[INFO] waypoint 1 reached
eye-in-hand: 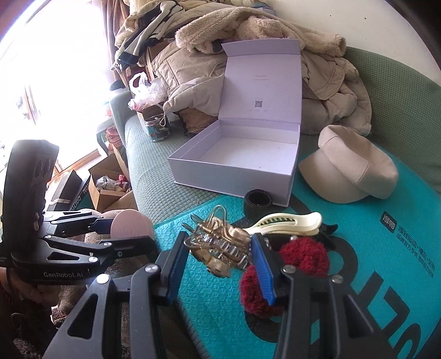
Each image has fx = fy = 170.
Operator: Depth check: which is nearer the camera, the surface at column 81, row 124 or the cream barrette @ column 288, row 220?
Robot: The cream barrette @ column 288, row 220
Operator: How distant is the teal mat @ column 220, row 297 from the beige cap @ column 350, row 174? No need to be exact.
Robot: 26 centimeters
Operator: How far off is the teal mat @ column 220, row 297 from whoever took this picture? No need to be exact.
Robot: 17 centimeters
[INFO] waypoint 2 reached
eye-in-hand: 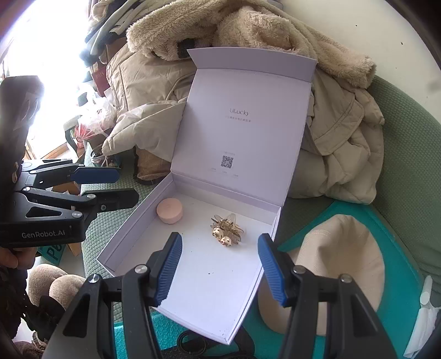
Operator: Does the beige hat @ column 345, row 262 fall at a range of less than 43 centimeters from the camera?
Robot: Yep
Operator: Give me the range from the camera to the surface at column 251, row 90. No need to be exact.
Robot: 26 centimeters
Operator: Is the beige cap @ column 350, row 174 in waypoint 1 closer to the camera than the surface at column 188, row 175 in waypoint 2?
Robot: Yep
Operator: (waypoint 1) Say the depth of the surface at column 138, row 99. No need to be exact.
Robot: 51 centimeters
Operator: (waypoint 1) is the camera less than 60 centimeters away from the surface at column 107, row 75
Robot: Nope
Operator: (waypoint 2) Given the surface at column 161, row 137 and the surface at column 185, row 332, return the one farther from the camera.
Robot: The surface at column 161, row 137
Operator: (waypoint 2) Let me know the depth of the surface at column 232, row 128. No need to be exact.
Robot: 28 centimeters
